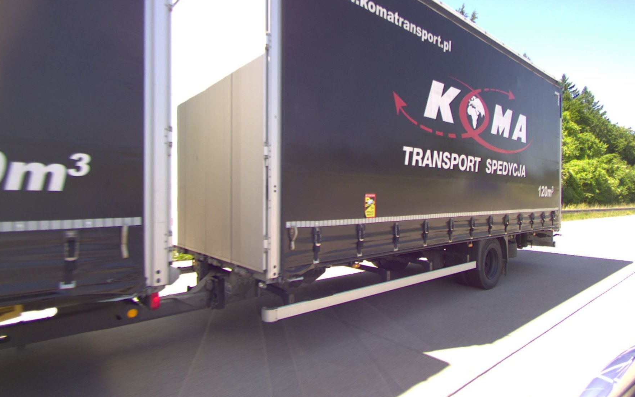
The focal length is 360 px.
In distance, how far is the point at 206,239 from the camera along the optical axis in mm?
3566

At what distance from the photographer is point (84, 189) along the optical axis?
10.9 m

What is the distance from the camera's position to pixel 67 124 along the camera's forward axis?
1056cm

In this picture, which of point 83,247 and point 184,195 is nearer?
point 184,195

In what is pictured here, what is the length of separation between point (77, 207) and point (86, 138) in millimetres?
2108

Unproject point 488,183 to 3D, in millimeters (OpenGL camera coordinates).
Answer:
(2662, 233, -5519)

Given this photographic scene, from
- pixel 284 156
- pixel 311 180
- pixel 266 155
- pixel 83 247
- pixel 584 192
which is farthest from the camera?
pixel 584 192

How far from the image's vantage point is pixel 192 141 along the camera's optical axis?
12.6 feet

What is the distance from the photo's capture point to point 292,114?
11.7 feet

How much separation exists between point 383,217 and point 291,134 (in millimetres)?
1313

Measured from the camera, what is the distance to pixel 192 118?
387 cm

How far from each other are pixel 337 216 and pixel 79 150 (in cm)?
1045

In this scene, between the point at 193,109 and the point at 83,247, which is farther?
the point at 83,247

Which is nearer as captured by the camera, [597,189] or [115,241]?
[115,241]

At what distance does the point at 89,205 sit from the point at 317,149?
936 cm

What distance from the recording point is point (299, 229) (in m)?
3.48

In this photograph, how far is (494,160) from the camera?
5.61m

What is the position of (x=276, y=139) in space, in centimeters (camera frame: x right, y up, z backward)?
(-43, 60, -379)

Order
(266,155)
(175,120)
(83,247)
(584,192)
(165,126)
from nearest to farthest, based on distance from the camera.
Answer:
(266,155) → (175,120) → (165,126) → (83,247) → (584,192)

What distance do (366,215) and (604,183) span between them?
50.9 m

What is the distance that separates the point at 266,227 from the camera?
155 inches

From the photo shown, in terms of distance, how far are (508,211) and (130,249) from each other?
7.79 m

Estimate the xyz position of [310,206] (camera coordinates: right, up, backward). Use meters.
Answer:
(-0.06, -0.07, -3.34)
